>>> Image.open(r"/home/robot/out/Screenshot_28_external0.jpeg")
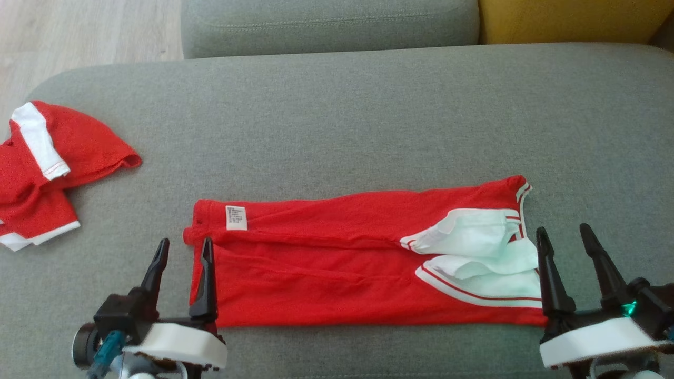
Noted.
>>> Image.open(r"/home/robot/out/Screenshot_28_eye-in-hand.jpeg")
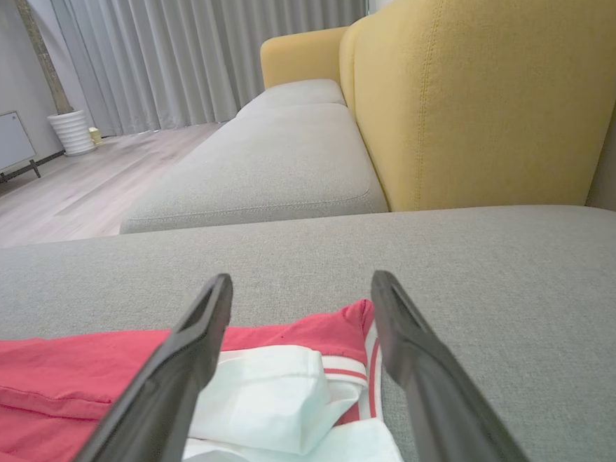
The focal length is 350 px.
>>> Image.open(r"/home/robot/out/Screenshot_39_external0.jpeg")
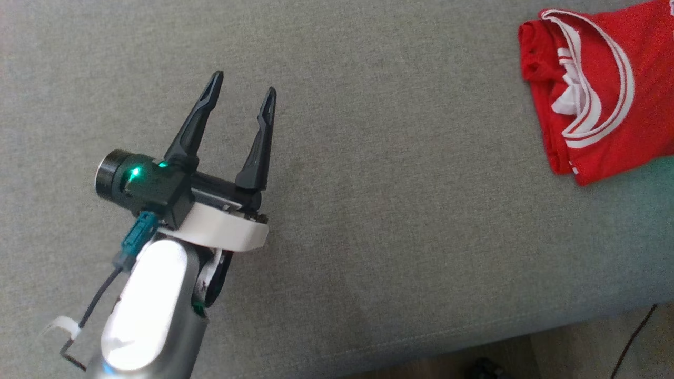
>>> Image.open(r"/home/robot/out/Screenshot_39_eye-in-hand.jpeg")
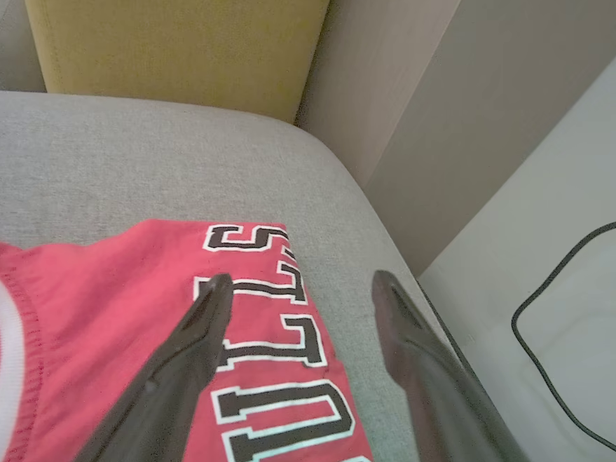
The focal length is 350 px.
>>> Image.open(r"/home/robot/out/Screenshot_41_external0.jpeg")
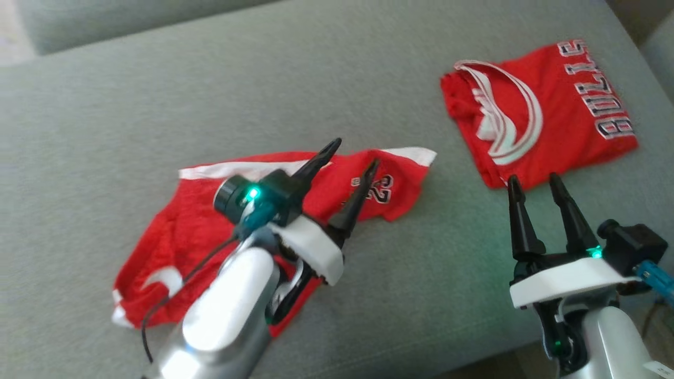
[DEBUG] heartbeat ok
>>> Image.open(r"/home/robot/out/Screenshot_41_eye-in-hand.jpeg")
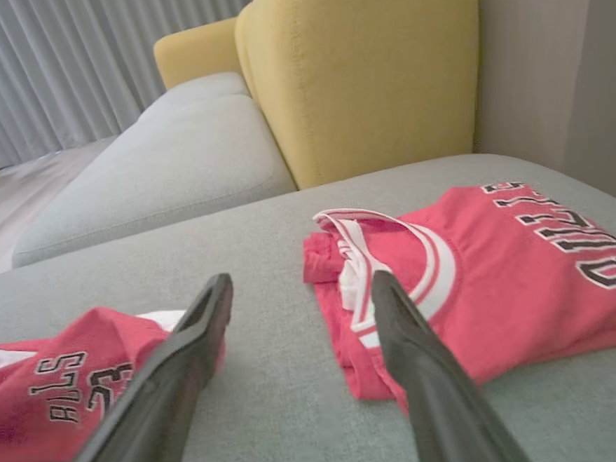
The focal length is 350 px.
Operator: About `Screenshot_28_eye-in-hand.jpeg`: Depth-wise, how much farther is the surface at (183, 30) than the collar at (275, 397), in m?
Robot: ~3.27 m
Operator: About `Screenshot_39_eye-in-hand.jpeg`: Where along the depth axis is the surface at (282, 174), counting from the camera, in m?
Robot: ~0.30 m
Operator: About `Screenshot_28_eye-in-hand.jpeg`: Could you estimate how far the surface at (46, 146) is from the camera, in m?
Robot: ~3.11 m
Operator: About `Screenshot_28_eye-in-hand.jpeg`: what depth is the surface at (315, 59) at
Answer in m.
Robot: ~2.69 m
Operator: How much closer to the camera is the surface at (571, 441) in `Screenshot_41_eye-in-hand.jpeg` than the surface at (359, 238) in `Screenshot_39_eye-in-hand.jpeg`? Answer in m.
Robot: 0.12 m
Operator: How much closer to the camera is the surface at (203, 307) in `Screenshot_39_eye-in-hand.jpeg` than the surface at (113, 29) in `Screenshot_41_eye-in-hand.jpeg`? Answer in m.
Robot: 3.08 m
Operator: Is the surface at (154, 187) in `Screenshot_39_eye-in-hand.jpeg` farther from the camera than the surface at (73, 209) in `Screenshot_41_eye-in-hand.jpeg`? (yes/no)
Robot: No
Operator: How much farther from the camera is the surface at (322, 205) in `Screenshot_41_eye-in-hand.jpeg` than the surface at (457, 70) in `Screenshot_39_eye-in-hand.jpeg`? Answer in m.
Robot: 0.09 m
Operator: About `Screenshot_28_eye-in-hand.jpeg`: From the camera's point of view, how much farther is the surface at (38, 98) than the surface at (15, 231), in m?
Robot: ~1.42 m
